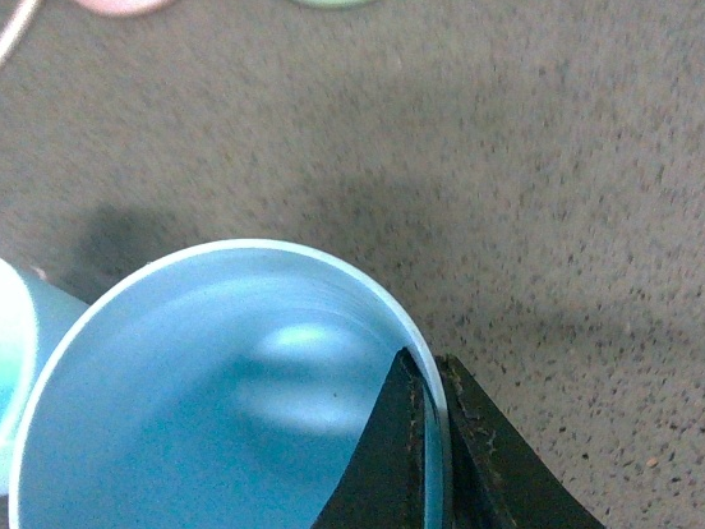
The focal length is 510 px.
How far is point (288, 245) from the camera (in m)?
0.09
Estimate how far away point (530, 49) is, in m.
0.22
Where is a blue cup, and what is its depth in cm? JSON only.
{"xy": [196, 413], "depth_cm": 13.6}
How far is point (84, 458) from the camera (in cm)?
10.2
